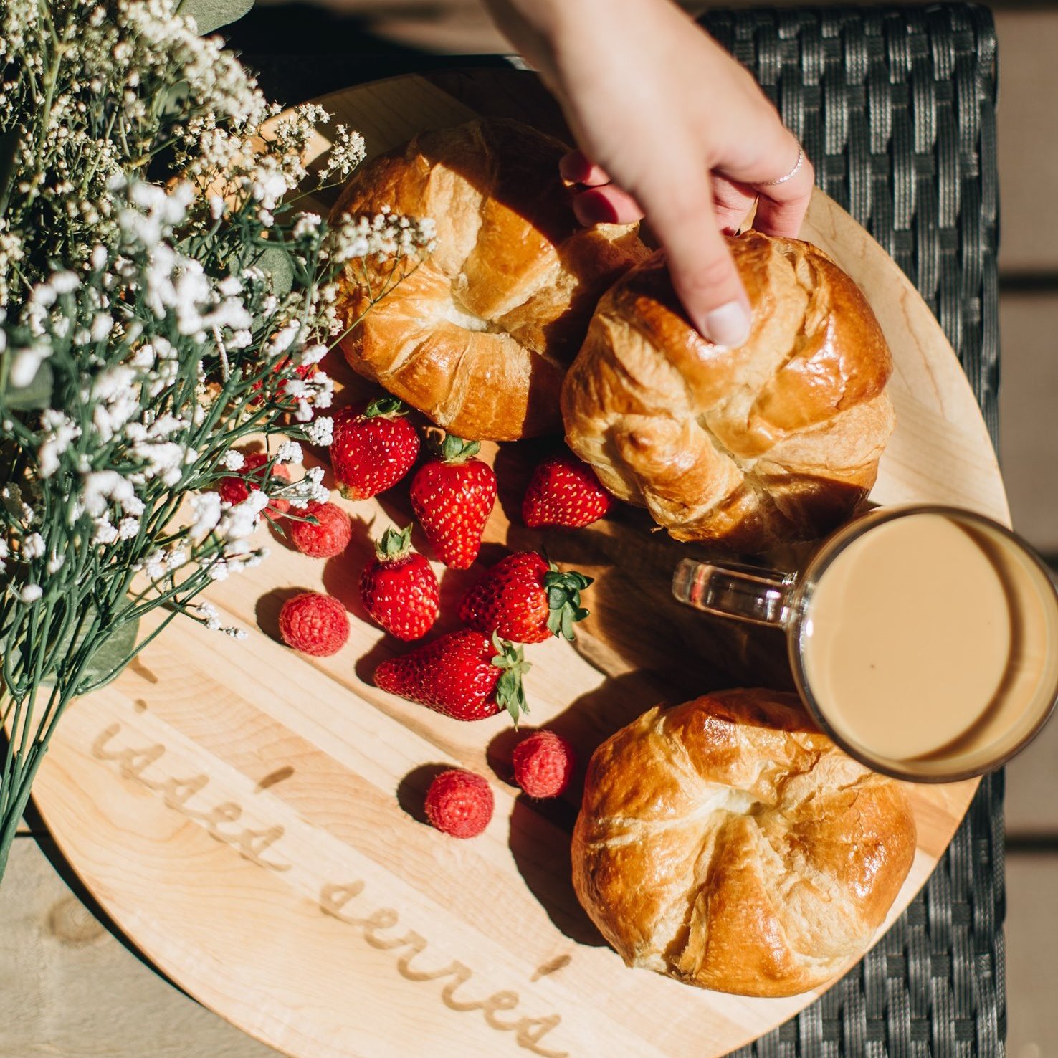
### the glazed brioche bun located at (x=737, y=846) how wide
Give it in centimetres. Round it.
10

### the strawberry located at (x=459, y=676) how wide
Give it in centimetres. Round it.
3

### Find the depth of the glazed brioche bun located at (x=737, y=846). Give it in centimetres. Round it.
42

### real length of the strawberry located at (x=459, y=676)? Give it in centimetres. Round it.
5

